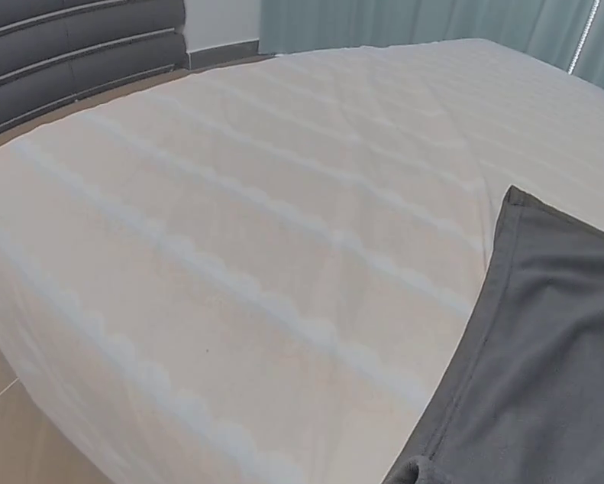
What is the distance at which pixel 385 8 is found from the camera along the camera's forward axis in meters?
1.731

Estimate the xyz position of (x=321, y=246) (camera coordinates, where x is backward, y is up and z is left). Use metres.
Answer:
(-0.277, -0.003, -0.013)

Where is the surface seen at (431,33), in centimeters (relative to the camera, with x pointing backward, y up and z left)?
(-163.6, 94.8, -52.8)

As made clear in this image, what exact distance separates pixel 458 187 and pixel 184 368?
0.284 metres

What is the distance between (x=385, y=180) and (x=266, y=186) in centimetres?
10.5

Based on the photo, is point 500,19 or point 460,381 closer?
point 460,381

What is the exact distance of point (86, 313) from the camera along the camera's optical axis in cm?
23.4

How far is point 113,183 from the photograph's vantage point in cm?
32.8

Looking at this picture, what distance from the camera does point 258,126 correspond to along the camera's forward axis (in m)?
0.426

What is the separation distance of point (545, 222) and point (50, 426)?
76.6 cm

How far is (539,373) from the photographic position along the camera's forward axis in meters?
0.189

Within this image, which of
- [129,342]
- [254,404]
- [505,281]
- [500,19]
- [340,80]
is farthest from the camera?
[500,19]

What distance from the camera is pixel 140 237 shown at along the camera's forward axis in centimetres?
27.8

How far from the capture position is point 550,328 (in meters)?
0.216

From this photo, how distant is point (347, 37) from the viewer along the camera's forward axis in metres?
1.943

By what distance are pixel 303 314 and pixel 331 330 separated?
0.065 ft

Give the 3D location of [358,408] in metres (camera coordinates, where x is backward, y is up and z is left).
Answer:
(-0.184, -0.083, -0.026)

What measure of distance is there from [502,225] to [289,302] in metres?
0.195

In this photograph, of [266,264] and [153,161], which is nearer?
[266,264]

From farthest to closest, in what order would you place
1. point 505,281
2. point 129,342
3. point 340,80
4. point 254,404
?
point 340,80, point 505,281, point 129,342, point 254,404

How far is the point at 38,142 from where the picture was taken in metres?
0.386

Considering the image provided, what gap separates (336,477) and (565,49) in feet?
5.612

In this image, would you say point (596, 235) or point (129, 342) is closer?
point (129, 342)
